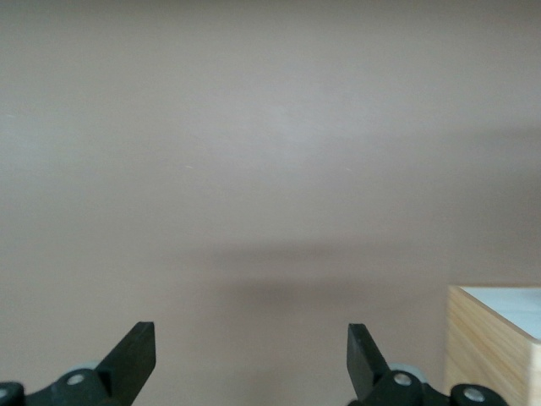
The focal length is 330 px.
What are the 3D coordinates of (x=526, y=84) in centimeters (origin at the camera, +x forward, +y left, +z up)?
(52.0, -40.5, 19.6)

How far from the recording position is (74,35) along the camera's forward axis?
551mm

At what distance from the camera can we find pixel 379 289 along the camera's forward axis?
572 millimetres

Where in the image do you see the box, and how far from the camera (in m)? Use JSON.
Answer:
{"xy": [494, 339], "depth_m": 0.434}

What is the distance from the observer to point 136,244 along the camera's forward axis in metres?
0.589

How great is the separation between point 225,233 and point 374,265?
267mm

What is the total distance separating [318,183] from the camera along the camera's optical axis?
0.558 metres

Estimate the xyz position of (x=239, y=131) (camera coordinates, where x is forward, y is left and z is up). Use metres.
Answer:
(0.555, 0.057, 0.127)

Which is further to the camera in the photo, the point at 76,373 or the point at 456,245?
the point at 456,245

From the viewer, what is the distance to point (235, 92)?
54.7 cm

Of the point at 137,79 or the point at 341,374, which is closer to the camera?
the point at 137,79

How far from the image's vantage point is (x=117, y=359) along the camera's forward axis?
0.384 ft

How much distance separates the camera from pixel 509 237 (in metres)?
0.550

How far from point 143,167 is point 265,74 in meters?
0.264

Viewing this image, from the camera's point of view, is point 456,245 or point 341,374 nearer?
point 456,245

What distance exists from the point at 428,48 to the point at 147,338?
578 millimetres

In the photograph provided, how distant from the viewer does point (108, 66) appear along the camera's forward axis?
21.82 inches

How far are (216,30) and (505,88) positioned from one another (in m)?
0.477
